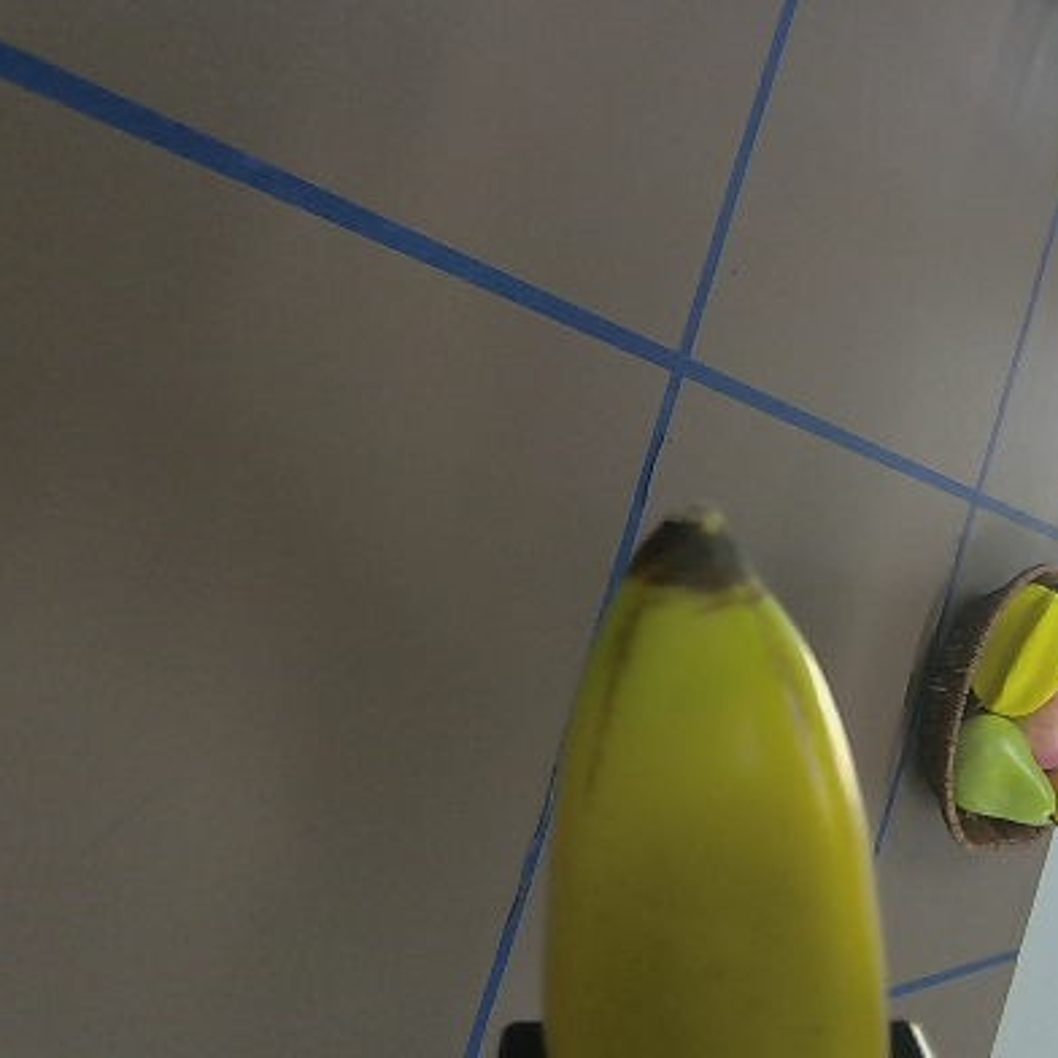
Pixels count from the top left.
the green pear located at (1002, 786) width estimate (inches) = 2.5
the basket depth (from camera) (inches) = 36.7
